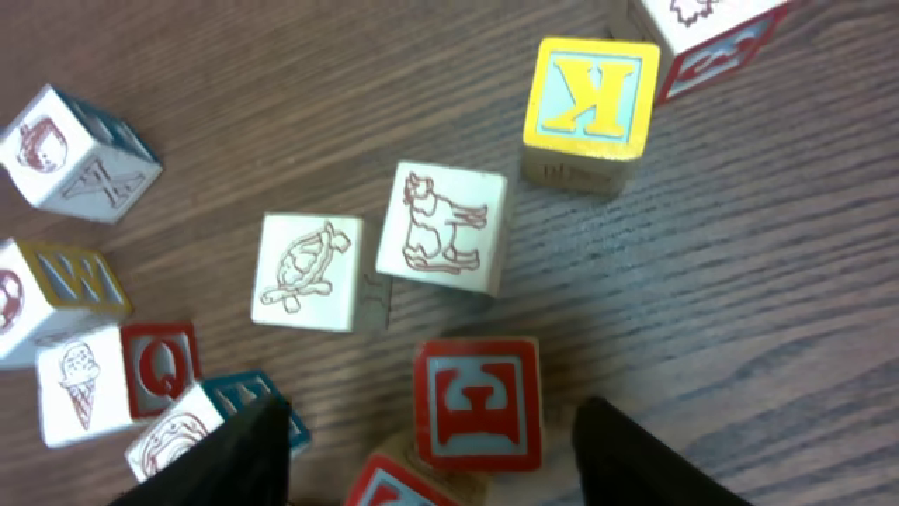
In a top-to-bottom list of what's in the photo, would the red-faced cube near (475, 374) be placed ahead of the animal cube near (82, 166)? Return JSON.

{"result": "no"}

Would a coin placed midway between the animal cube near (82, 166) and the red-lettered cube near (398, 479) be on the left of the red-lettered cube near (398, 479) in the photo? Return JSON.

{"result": "yes"}

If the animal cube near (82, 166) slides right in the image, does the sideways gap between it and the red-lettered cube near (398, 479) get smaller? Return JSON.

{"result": "yes"}

